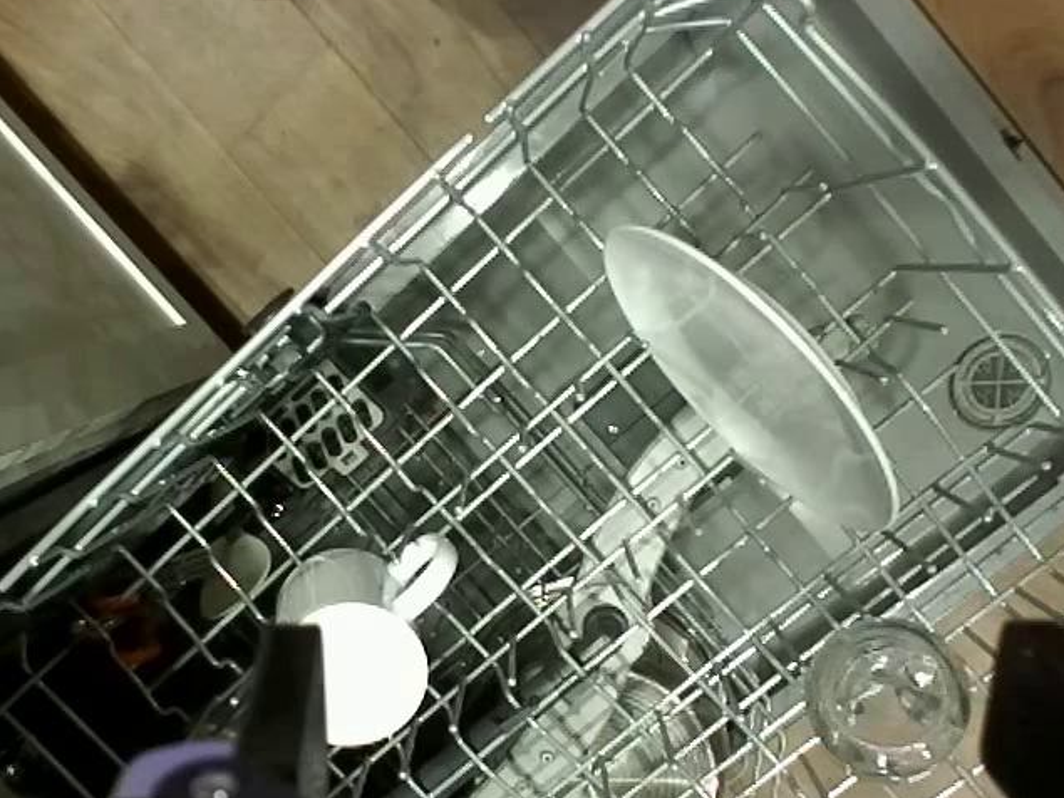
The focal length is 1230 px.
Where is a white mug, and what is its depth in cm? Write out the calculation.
Location: (349, 594)
Opposite edges: (361, 550), (391, 734)
Span in the image = √((391 − 361)² + (734 − 550)²) = 186 px
True span ≈ 10.8 cm
Distance = focal length × true span / span in the image = 1230 × 10.8 / 186 = 71.4 cm
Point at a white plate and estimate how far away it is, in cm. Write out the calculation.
Location: (751, 371)
Opposite edges: (618, 228), (890, 520)
Span in the image = √((890 − 618)² + (520 − 228)²) = 399 px
True span ≈ 19.2 cm
Distance = focal length × true span / span in the image = 1230 × 19.2 / 399 = 59.2 cm
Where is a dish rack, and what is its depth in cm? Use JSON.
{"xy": [446, 401], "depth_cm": 72.1}
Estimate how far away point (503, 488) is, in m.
0.76
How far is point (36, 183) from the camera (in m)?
1.12
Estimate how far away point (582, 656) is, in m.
0.74
